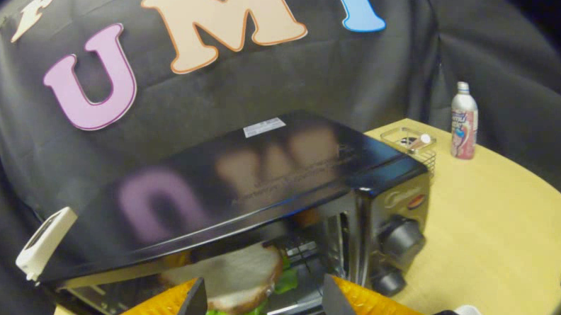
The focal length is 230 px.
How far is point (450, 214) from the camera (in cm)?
29.1
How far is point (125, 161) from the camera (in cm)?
57.0
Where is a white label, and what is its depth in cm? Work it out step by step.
Position in the image: (263, 127)
Edges: (244, 133), (282, 120)
Span in pixels = sqrt((282 - 244)**2 + (133 - 120)**2) = 40 px
Real span ~ 4.9 cm
Depth = focal length * real span / span in pixels = 230 * 4.9 / 40 = 28.2 cm
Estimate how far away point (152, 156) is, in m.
0.581
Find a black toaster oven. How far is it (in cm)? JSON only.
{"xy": [246, 210], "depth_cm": 12.9}
